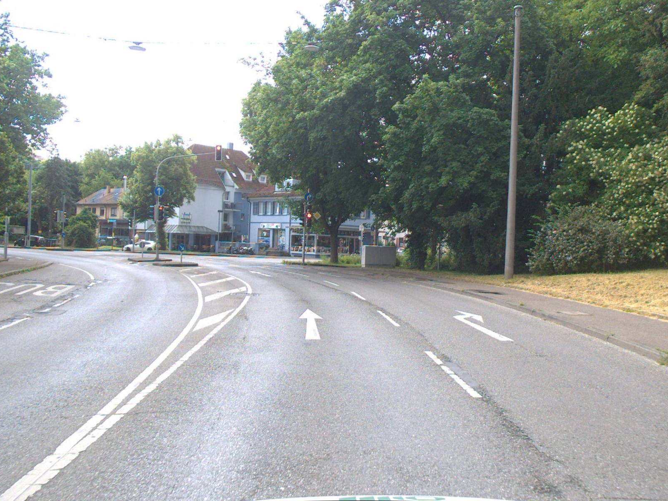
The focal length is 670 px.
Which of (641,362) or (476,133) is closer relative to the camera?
(641,362)

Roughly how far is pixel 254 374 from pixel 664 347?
230 inches

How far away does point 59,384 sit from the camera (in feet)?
24.1

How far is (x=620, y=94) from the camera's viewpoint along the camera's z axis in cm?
3360

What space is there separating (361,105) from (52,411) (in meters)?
25.6

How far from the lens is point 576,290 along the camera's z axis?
18485 mm

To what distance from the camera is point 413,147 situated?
27.8 meters

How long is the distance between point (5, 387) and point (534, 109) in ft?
84.3

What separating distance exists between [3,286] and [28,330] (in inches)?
373

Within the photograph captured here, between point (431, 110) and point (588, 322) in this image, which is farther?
point (431, 110)

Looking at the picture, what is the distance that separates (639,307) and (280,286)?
12.1 m

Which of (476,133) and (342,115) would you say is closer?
(476,133)

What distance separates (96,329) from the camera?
39.0ft

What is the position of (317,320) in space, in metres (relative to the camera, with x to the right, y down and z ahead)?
(-0.31, 1.31, 13.41)

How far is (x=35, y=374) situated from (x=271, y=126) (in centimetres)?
2875

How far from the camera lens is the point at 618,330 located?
37.7 feet

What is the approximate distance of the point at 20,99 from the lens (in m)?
50.0

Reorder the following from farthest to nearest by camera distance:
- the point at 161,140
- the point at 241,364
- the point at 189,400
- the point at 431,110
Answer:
1. the point at 161,140
2. the point at 431,110
3. the point at 241,364
4. the point at 189,400

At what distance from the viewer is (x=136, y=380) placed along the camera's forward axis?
7426 millimetres

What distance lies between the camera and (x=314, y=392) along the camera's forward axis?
704cm

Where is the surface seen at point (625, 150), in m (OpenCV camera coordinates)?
(11.79, -3.87, 26.84)

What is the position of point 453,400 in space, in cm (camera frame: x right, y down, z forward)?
(119, 143, 671)

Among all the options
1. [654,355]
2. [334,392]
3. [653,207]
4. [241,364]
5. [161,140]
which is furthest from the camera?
[161,140]
